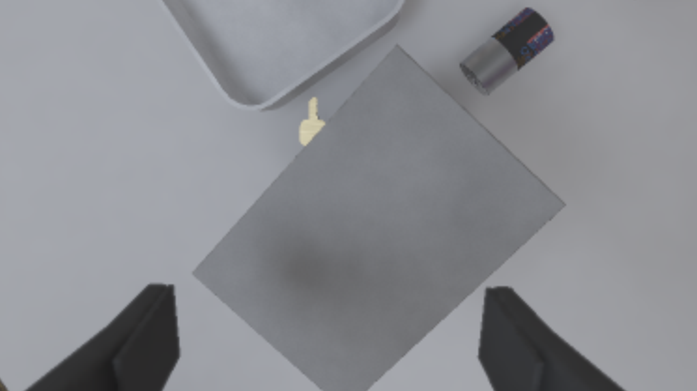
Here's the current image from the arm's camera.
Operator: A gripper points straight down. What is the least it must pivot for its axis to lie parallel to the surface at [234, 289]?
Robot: 90°
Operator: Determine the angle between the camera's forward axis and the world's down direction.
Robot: 11°
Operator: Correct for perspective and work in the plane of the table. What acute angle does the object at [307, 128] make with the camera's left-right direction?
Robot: 87°
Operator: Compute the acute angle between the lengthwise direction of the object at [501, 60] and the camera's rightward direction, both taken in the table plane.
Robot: 40°
